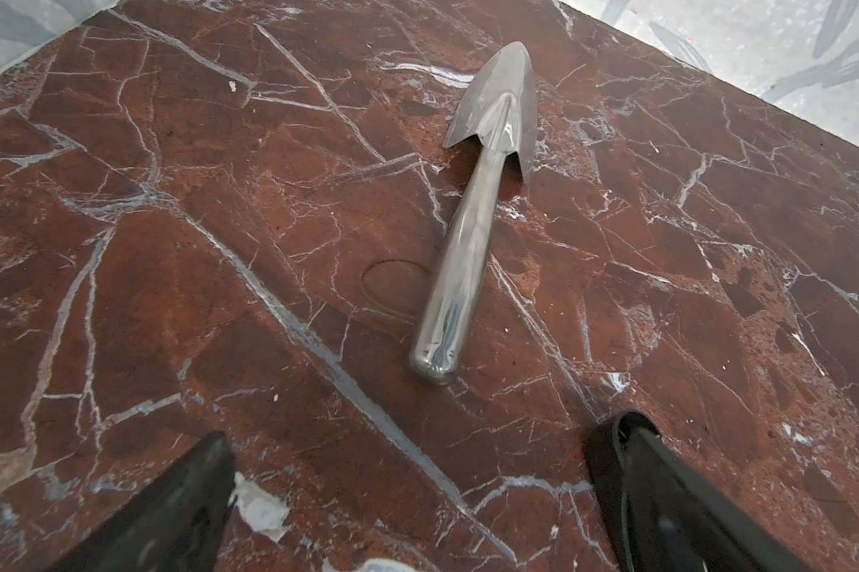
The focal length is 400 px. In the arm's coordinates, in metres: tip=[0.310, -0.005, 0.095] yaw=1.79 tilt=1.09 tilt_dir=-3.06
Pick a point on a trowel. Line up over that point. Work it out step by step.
Trowel: at (495, 114)
Going straight down, the gripper lands at: (371, 486)
Gap right in the image ≈ 0.065 m
Gap up in the image ≈ 0.195 m
Image right, in the arm's axes = (cos(yaw), sin(yaw)) = (cos(1.79), sin(1.79)) = (-0.217, 0.976)
Image up, in the arm's axes = (-sin(yaw), cos(yaw)) = (-0.976, -0.217)
Move = gap right × image right + gap up × image up = 0.065 × (-0.217, 0.976) + 0.195 × (-0.976, -0.217) = (-0.204, 0.021) m
Goal = tip + move = (0.310, -0.005) + (-0.204, 0.021) = (0.106, 0.016) m
Distance to move = √((-0.204)² + 0.021²) = 0.205 m
Lined up already (within 0.02 m)? 0.205 ≥ 0.02, so no
